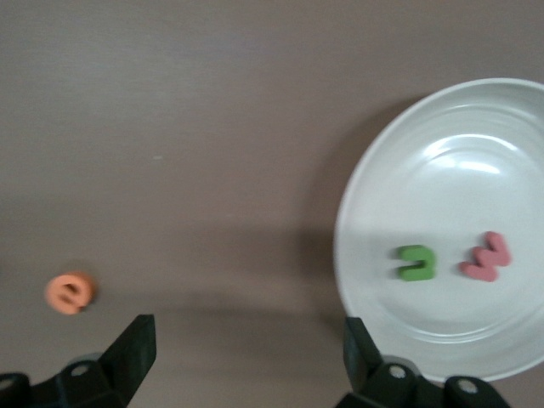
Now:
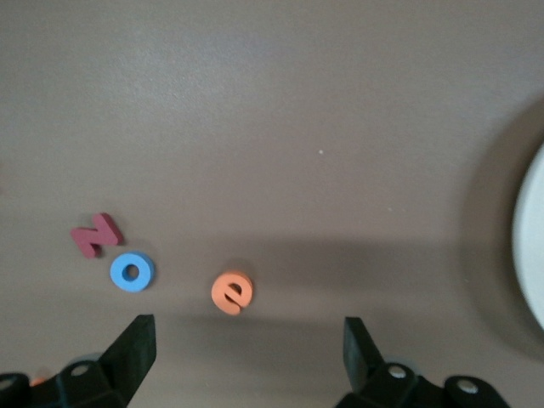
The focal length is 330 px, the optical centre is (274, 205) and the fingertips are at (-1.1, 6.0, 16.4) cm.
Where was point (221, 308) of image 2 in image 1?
[56, 308]
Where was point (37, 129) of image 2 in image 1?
out of view
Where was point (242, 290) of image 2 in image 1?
[79, 289]
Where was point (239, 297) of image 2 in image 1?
[76, 296]
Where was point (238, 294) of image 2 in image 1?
[75, 294]
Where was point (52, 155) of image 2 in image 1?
out of view
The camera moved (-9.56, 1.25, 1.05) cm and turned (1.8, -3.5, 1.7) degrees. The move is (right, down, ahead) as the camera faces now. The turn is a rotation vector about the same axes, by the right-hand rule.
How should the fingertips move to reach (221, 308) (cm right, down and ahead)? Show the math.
Match in image 1: (56, 308)
Lens distortion: small
With the camera's turn undone = (56, 308) rotated by (-1.8, 3.5, -1.7) degrees = (85, 321)
Shift in x = 85 - 221 = -136 px
Pixels from centre = 85 - 274 = -189 px
Depth = (focal length * move right - pixels from centre * move ahead) / shift = (330 * (-9.56) - (-189) * 1.05) / (-136) = (-3154.8 - (-198.45)) / (-136) = -2956.35 / (-136) = 21.7 cm
Right of the camera = (x - centre x) * depth / focal length = (221 - 274) * 21.7 / 330 = -3.5 cm
Down from the camera = (y - centre y) * depth / focal length = (308 - 205) * 21.7 / 330 = 6.8 cm
Offset = (right, down, depth) - fingertips = (-3.5, 6.8, 21.7) - (-1.1, 6.0, 16.4) = (-2.4, 0.8, 5.3) cm
If I closed now, would that point be between the fingertips? no
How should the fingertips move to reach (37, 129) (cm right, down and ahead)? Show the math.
Match in image 1: out of view, so can't triangulate
Depth ≈ 20.3 cm
Right of the camera = (x - centre x) * depth / focal length = (37 - 274) * 20.3 / 330 = -14.6 cm
Down from the camera = (y - centre y) * depth / focal length = (129 - 205) * 20.3 / 330 = -4.7 cm
Offset = (right, down, depth) - fingertips = (-14.6, -4.7, 20.3) - (-1.1, 6.0, 16.4) = (-13.5, -10.7, 3.9) cm
If I closed now, would that point be between the fingertips? no
